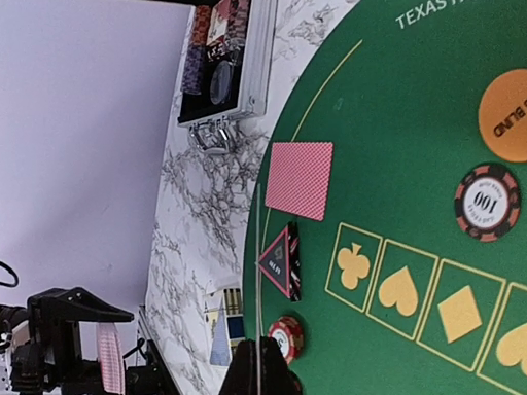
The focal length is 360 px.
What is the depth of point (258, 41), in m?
0.369
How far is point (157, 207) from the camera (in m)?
0.708
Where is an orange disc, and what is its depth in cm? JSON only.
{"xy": [520, 115], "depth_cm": 14.6}
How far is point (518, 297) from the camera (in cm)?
13.7
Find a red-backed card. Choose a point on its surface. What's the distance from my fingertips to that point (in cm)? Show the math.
Where the fingertips would meet: at (257, 353), depth ≈ 9.4 cm
Red-backed card: at (300, 166), depth ≈ 31.1 cm
Forward = object depth - fingertip depth = 31.1 - 9.4 = 21.7 cm
Right of the fingertips ≈ 3.9 cm
Down from the fingertips ≈ -5.9 cm
Total distance = sqrt(forward^2 + right^2 + down^2) = sqrt(21.7^2 + 3.9^2 + (-5.9)^2) = 22.8 cm
